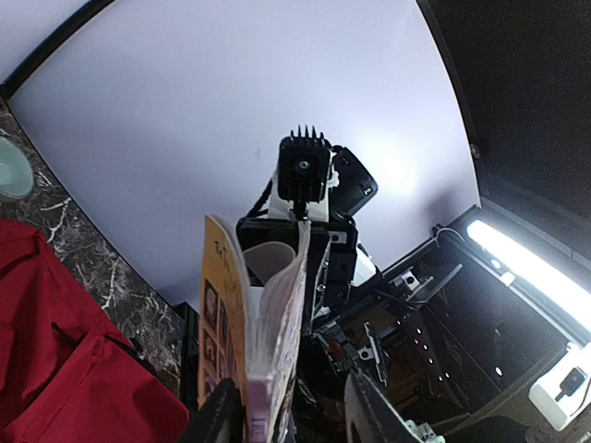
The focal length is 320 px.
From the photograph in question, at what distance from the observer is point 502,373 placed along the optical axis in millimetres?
3204

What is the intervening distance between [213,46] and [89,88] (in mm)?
294

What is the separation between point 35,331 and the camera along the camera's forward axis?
11.11 inches

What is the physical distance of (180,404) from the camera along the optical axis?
40.9cm

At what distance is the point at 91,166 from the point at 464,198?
103.8 cm

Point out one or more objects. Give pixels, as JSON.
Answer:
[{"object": "book", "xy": [269, 323]}]

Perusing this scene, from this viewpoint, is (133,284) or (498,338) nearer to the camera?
(133,284)

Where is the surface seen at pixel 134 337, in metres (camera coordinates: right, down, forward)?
(-0.295, 0.220, 0.535)

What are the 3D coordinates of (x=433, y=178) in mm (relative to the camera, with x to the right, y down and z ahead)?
(414, -126, 829)

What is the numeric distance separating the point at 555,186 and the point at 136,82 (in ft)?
9.663

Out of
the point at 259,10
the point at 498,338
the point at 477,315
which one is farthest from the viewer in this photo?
the point at 477,315

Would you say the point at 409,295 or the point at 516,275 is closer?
the point at 516,275

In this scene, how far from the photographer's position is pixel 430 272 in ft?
2.912

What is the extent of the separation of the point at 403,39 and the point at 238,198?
0.568m

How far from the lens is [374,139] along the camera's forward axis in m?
0.748

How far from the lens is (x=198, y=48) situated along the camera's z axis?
0.586 m

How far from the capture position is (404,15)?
0.626m

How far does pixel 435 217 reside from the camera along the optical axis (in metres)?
0.886
